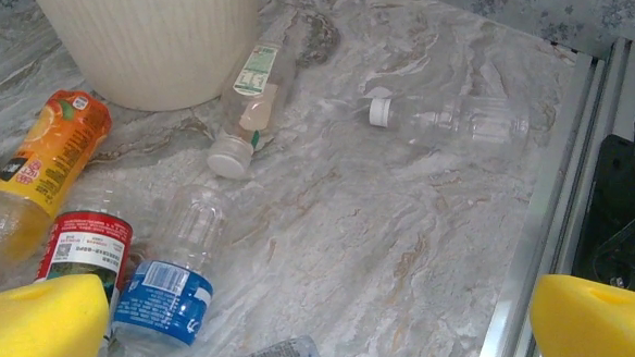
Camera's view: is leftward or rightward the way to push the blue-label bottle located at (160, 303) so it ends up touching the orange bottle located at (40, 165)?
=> Leftward
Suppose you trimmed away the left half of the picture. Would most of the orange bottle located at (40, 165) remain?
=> No
